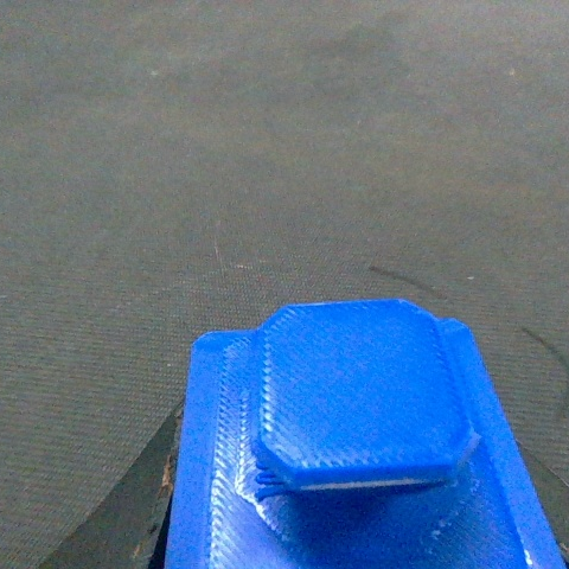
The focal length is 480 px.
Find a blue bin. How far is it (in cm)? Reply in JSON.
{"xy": [349, 441], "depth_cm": 5.7}
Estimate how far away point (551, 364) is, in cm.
19.3
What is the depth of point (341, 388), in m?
0.063
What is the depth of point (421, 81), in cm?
39.0
